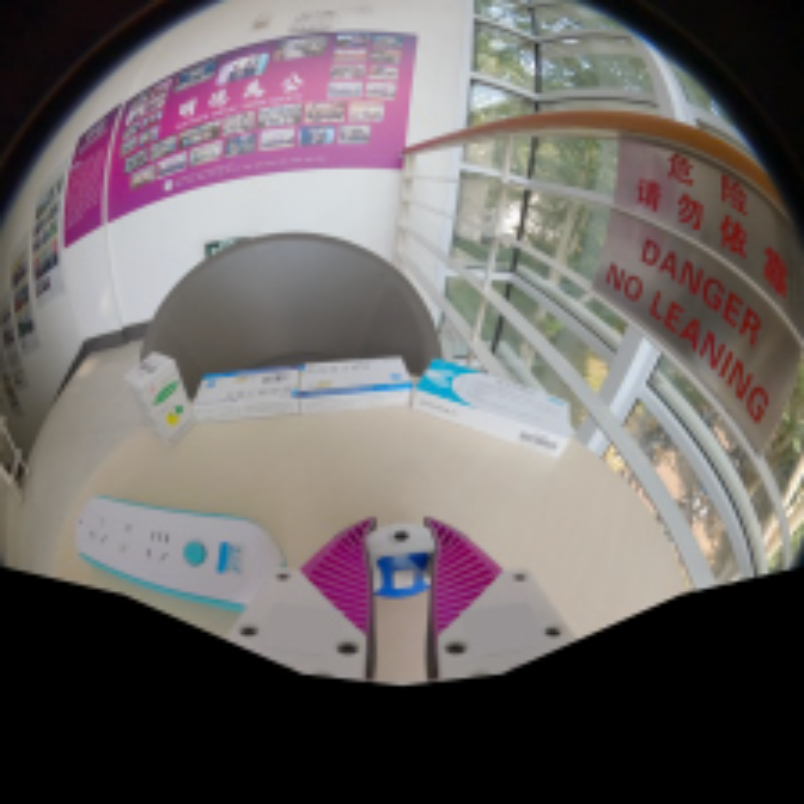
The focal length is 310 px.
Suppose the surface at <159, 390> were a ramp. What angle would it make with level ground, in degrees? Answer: Roughly 87 degrees.
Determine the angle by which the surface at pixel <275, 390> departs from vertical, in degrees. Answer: Roughly 86 degrees.
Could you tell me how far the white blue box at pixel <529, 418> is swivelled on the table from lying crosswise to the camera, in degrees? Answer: Roughly 23 degrees.
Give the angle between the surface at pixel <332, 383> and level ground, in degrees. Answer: Roughly 1 degree.
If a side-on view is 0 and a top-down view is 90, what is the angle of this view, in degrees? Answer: Roughly 40 degrees.
